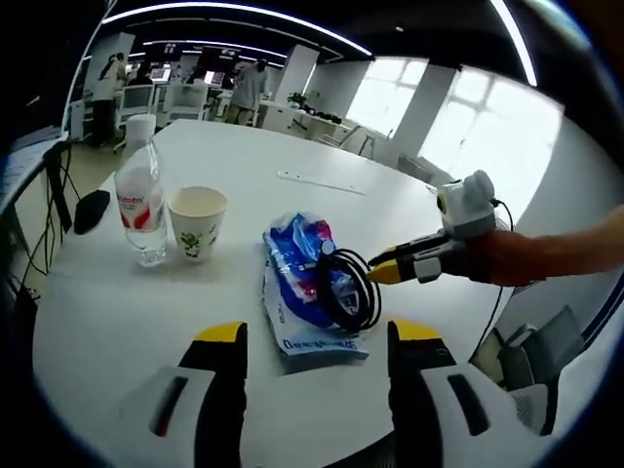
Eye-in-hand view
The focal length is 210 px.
What's the z-distance of the spot at (451, 323) from the camera?
31.6 centimeters.
Give me the depth of the spot at (387, 81).
308.7 centimeters.
Is the spot at (287, 173) or the spot at (290, 289) the nearer one?
The spot at (290, 289).
Is it the spot at (347, 132) or the spot at (150, 272) that's closer to the camera?
The spot at (150, 272).
How far into the scene is the spot at (392, 202), counting from the camera?
72.3 centimeters.
Judging from the image, how far is the spot at (287, 173) from the spot at (150, 272)?
45.3 centimeters.
